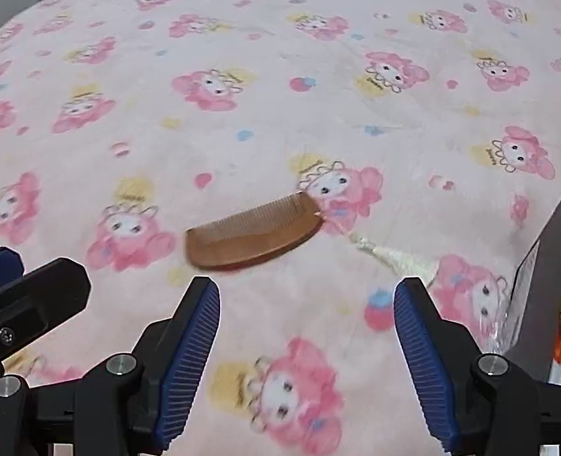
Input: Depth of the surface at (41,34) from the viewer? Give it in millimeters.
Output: 618
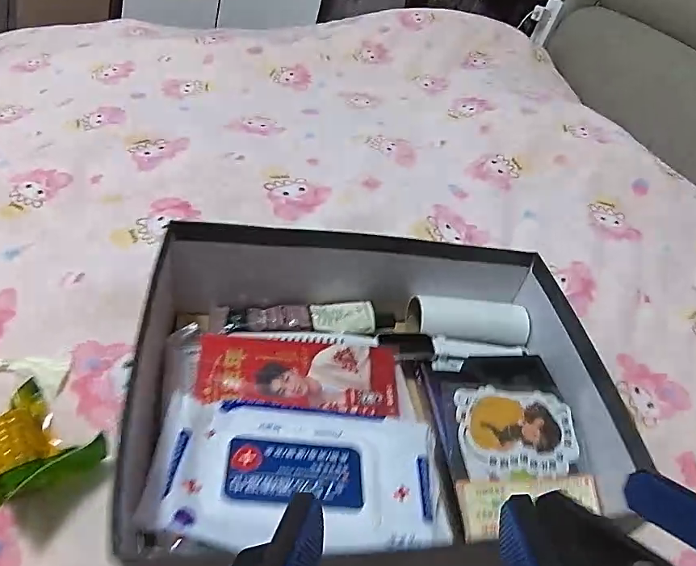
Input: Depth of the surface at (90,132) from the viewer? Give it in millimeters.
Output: 609
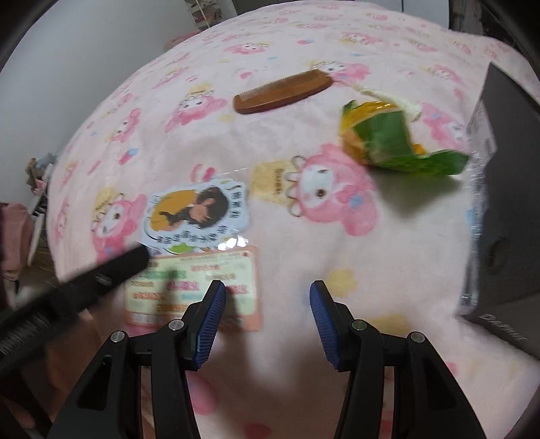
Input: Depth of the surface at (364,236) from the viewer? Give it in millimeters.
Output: 120
